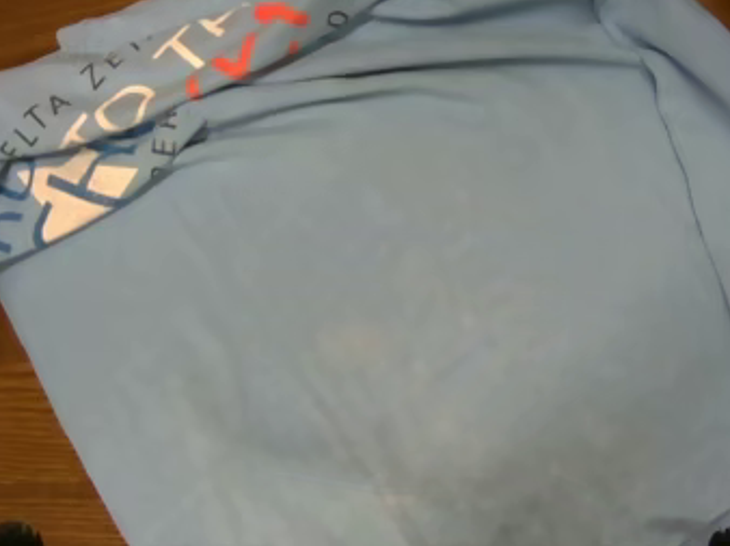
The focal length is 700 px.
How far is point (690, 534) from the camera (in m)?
0.339
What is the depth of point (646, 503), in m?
0.345
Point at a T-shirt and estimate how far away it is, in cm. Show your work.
Position in the image: (478, 322)
Edges: (101, 493), (713, 22)
Span in pixels = sqrt((713 - 101)**2 + (493 - 22)**2) = 772 px
True span ~ 41.9 cm
Depth = focal length * true span / span in pixels = 700 * 41.9 / 772 = 38.0 cm
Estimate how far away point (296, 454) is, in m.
0.389
